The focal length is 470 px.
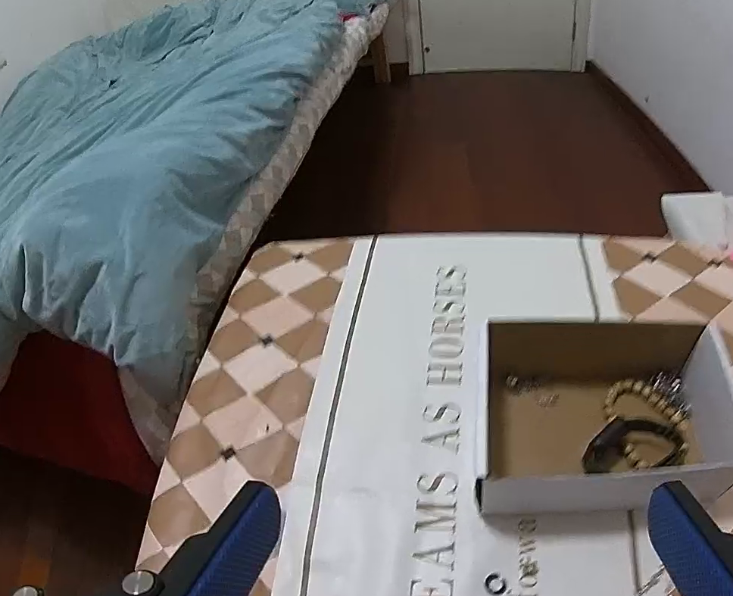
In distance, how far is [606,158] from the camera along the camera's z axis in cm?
142.4

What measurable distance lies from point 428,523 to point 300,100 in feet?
2.659

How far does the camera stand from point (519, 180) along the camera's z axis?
137.1 cm

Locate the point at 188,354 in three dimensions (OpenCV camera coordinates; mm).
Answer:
(-195, 56, 477)

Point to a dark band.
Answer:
[617,438]

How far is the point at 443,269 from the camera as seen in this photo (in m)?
0.463

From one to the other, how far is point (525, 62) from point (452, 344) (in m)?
2.292

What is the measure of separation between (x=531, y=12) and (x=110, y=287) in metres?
2.321

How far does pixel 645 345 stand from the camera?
301 millimetres

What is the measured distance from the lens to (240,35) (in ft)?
3.575

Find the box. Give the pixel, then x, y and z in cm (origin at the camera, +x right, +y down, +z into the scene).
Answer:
(609,491), at (14.2, 11.5, 23.2)

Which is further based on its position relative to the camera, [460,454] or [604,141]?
[604,141]

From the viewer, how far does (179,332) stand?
17.57 inches

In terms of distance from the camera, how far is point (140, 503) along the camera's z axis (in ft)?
2.695

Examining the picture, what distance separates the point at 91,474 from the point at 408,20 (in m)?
2.283

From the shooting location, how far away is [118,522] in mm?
798

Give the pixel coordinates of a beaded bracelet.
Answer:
[653, 397]

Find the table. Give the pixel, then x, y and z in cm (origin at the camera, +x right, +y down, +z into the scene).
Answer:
(246, 366), at (-11.3, 6.1, 41.8)

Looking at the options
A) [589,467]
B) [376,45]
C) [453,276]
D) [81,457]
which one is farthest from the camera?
[376,45]

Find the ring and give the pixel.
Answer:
(496,584)

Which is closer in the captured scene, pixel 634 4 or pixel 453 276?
pixel 453 276

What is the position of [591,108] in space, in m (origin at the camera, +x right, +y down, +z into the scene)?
(0.935, -0.863, 1.743)
